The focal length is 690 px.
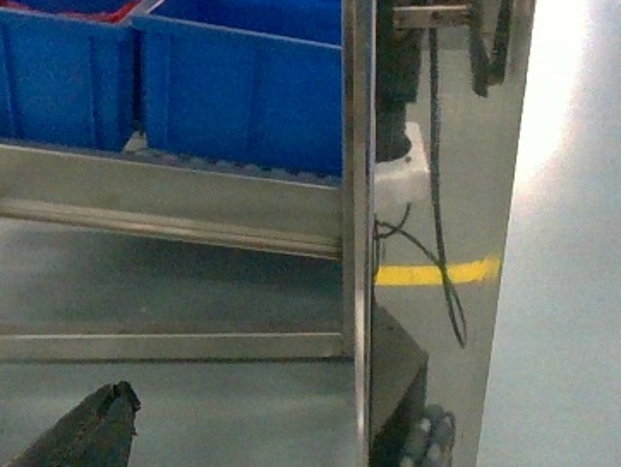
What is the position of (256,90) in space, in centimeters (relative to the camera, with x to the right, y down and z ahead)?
(-6.7, -17.5, 84.9)

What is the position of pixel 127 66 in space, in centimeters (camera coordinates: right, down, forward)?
(-22.2, -20.3, 84.8)

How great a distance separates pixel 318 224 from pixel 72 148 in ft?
1.043

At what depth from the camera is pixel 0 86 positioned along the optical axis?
0.851 metres

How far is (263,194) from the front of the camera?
86.1 centimetres

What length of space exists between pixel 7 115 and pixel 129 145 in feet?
0.487

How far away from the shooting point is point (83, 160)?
843 millimetres

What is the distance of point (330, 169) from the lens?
91.0cm

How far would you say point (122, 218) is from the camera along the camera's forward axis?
888 millimetres

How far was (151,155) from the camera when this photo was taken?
0.880 meters

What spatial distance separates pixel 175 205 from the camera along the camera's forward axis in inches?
34.39

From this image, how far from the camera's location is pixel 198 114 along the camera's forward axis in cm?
86.8

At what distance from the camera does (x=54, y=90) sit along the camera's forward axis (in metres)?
0.852

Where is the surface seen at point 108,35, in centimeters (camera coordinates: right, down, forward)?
(-23.4, -23.0, 81.0)
